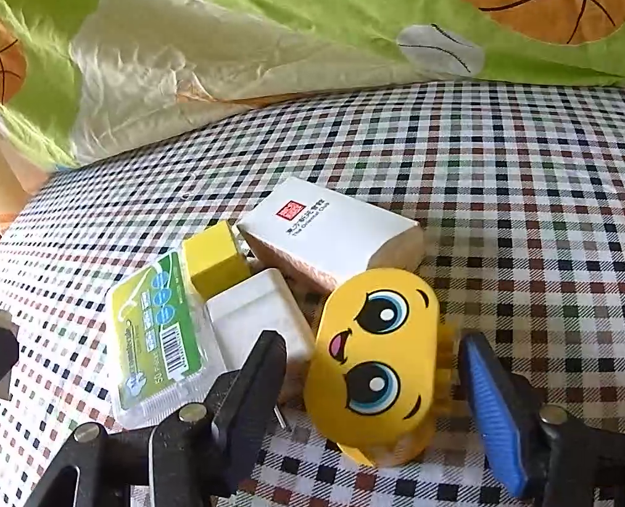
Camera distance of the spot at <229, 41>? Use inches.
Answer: 10.2
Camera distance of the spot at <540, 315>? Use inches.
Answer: 5.0
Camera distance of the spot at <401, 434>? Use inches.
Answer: 3.5
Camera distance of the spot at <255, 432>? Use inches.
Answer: 3.4
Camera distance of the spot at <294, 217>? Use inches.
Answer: 6.7
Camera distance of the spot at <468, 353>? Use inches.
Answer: 3.9
